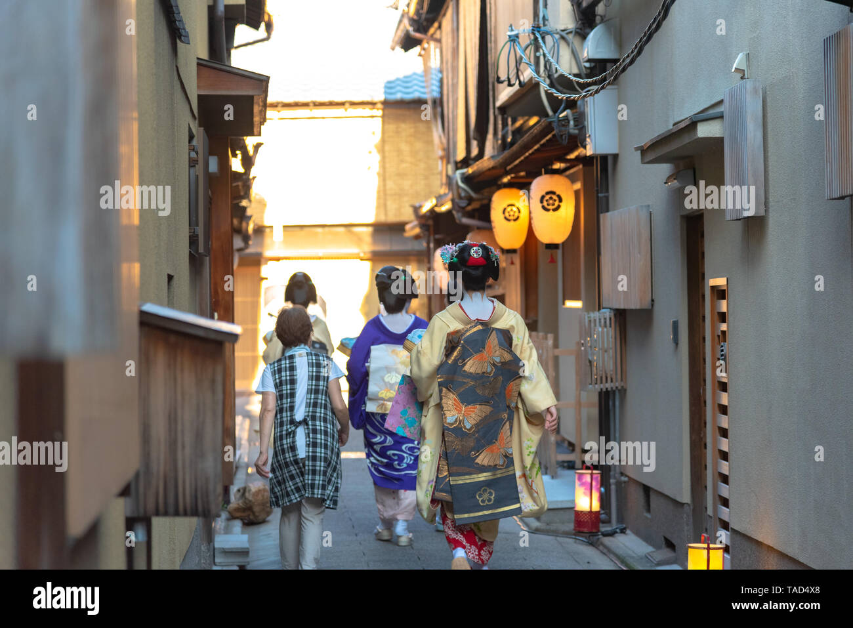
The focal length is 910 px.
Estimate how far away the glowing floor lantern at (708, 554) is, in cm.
589.8
